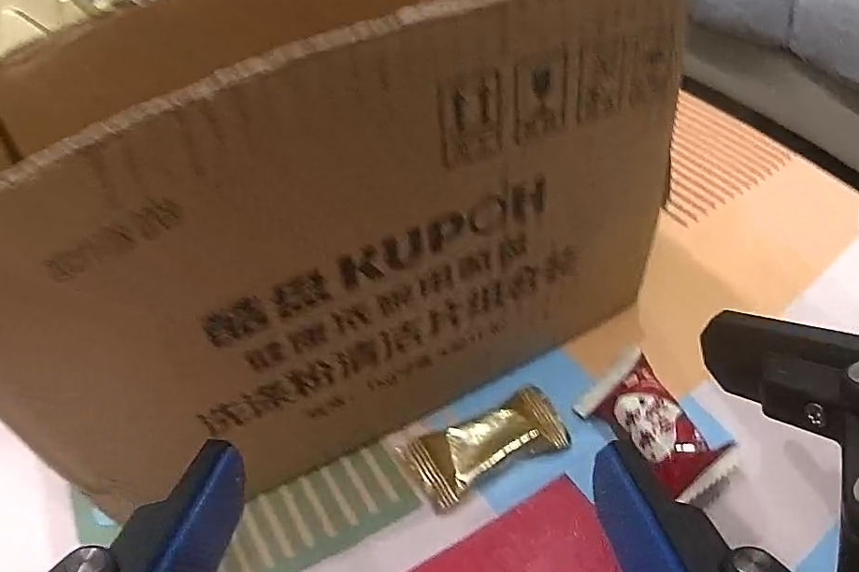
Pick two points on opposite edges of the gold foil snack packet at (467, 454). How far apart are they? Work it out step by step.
True size ≈ 5.7 cm
Endpoints: (417, 480), (554, 410)
Size in the image = √((554 - 417)² + (480 - 410)²) = 154 px
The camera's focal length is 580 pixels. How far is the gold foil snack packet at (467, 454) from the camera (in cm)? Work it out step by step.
Depth = focal length × true size / size in the image = 580 × 5.7 / 154 = 21.5 cm
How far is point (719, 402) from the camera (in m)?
0.209
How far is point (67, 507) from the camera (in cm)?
20.8
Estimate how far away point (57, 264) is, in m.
0.108
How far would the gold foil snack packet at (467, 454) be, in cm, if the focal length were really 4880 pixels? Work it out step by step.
Depth = focal length × true size / size in the image = 4880 × 5.7 / 154 = 180.6 cm
